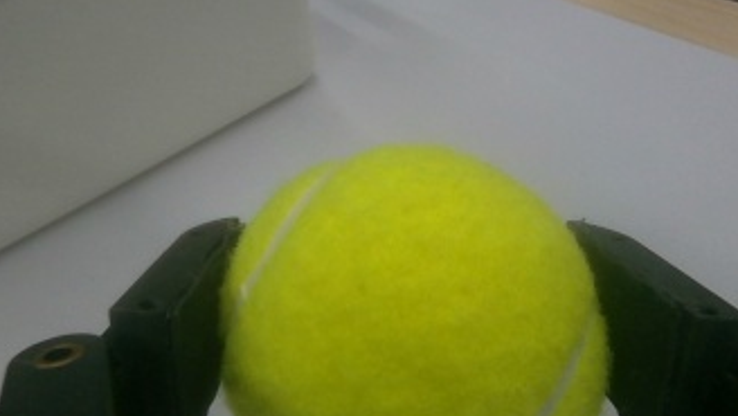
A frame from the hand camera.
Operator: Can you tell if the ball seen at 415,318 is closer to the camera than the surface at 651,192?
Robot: Yes
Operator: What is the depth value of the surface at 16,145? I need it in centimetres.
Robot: Close to 17.9 cm.
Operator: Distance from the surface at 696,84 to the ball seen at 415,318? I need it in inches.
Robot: It's about 9.8 in.
